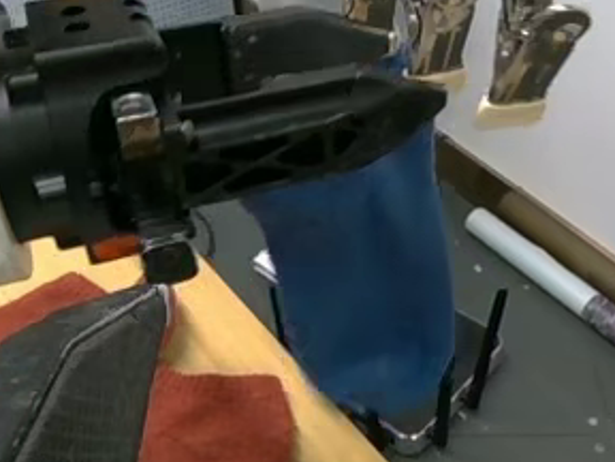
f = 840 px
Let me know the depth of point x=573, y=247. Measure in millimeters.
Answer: Approx. 1331 mm
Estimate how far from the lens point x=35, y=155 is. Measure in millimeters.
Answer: Approx. 189 mm
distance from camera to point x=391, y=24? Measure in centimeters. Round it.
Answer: Approx. 27 cm
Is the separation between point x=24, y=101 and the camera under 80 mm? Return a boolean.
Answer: False
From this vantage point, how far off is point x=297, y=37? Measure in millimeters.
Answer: Approx. 250 mm
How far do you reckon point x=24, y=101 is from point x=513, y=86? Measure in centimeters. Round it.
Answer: Approx. 13 cm
